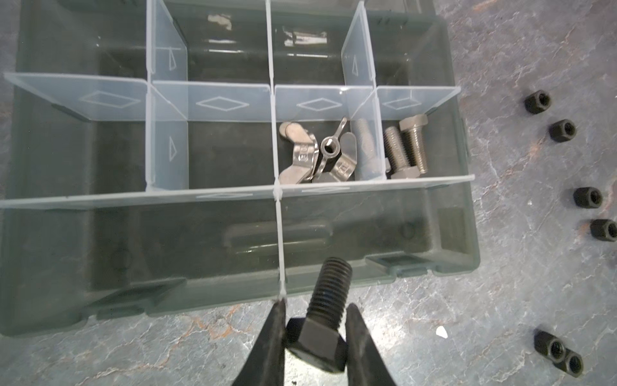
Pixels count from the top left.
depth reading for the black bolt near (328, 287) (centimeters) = 9.5
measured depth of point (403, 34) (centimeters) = 19.3
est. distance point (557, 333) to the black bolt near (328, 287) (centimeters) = 29.2
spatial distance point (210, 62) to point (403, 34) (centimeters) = 17.3
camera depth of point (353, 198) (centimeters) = 20.0
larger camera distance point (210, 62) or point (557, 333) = point (557, 333)
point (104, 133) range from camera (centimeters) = 17.0
